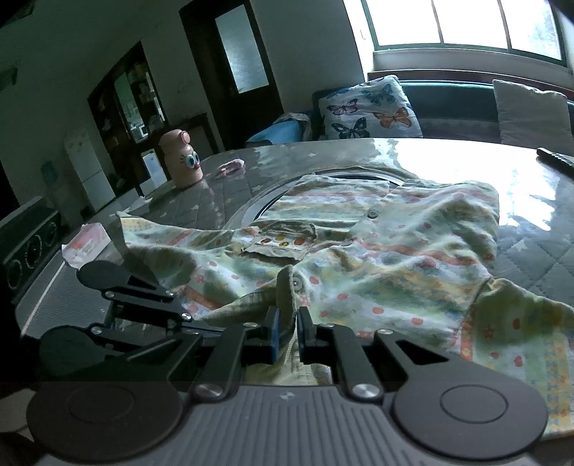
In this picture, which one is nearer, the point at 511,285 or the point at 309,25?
the point at 511,285

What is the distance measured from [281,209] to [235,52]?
2.742m

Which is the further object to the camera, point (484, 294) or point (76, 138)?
point (76, 138)

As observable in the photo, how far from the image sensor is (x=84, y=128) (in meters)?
3.162

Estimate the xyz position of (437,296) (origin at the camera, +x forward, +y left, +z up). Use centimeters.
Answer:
(19.8, -12.7, -4.1)

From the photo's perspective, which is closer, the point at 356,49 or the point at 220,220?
the point at 220,220

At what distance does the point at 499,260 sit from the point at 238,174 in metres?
0.561

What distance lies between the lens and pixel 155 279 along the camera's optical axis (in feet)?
1.113

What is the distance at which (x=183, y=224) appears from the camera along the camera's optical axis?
1.532ft

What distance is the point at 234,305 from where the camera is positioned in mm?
226

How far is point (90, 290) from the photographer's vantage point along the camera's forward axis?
161 mm

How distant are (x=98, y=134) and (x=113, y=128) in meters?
0.389

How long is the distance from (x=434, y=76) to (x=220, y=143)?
2248mm

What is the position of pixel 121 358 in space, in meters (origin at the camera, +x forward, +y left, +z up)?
(0.064, 0.050, -0.033)

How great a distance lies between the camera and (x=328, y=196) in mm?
408

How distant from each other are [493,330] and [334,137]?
1590mm

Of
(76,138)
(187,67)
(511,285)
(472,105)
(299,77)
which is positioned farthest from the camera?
(76,138)

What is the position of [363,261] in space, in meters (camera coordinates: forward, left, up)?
(0.265, -0.078, -0.013)

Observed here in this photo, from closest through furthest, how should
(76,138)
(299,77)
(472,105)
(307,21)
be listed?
(472,105) → (307,21) → (299,77) → (76,138)

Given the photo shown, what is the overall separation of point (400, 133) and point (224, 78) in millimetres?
2053

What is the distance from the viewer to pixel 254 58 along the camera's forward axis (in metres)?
2.210

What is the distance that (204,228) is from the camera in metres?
0.429

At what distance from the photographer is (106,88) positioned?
9.738ft
